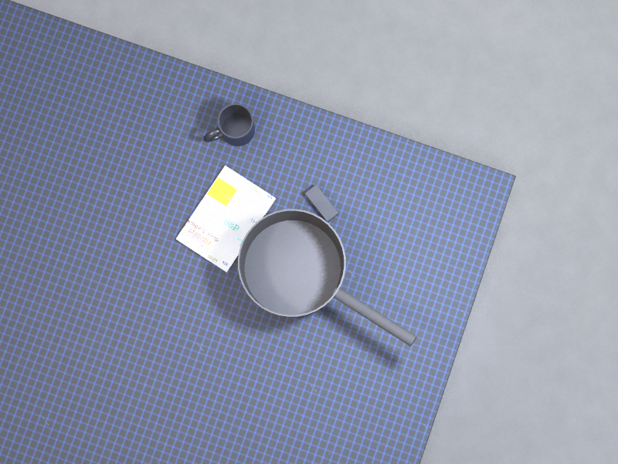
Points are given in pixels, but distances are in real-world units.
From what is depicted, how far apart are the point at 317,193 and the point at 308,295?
20.0cm

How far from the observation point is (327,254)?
80.80 inches

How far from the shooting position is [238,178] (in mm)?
2065

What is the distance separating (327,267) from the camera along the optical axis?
6.723ft

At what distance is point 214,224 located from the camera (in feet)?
6.74

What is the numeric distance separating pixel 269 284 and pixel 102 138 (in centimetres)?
44.2

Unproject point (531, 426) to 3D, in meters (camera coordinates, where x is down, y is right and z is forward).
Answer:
(0.507, 0.580, 2.738)

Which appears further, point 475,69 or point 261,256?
point 475,69

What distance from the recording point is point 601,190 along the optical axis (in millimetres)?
2815

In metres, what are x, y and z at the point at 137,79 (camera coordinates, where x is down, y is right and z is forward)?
(-0.305, -0.344, 2.099)

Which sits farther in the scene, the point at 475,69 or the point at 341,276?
the point at 475,69

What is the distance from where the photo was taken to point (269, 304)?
6.694ft

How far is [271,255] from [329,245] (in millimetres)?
115

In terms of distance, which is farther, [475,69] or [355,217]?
[475,69]

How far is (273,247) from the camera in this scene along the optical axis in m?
2.05

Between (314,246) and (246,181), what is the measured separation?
0.19 m

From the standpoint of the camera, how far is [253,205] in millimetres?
2058
